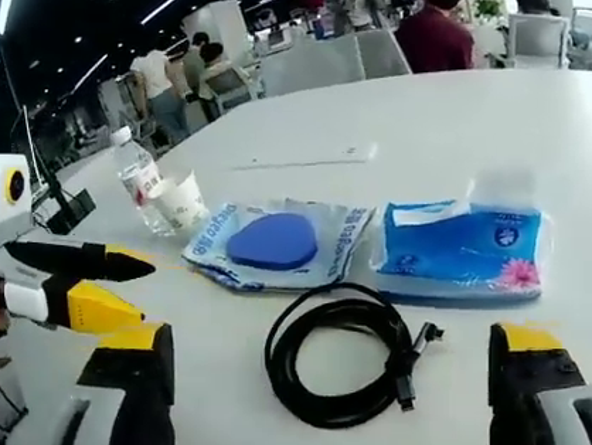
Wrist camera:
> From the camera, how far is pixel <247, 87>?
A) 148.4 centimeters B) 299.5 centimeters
B) 299.5 centimeters
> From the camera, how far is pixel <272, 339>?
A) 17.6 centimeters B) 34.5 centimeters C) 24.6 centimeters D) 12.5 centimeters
C) 24.6 centimeters
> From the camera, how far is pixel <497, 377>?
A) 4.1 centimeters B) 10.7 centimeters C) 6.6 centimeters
C) 6.6 centimeters
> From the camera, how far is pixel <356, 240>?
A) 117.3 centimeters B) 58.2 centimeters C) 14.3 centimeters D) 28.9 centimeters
D) 28.9 centimeters
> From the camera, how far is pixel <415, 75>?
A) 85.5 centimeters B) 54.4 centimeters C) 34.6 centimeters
A) 85.5 centimeters
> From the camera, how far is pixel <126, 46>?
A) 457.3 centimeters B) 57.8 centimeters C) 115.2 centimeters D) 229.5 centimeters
A) 457.3 centimeters
